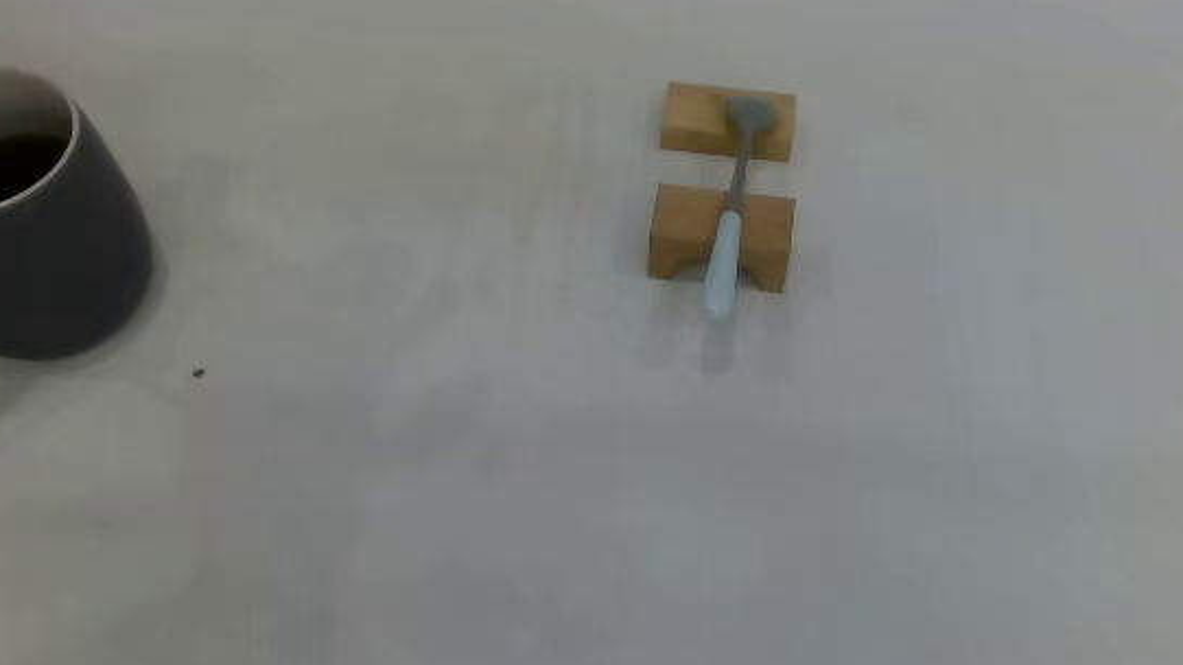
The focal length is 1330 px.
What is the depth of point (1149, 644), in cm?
51.0
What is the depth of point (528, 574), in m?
0.52
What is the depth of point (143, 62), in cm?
63.5
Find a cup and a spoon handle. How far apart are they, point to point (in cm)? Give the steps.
Cup: at (49, 254), depth ~ 50.3 cm
Spoon handle: at (720, 285), depth ~ 54.1 cm
Difference across the image ~ 25.4 cm
Depth difference = 54.1 - 50.3 = 3.8 cm
Total distance = sqrt(difference across the image**2 + depth difference**2) = sqrt(25.4**2 + 3.8**2) = 25.7 cm
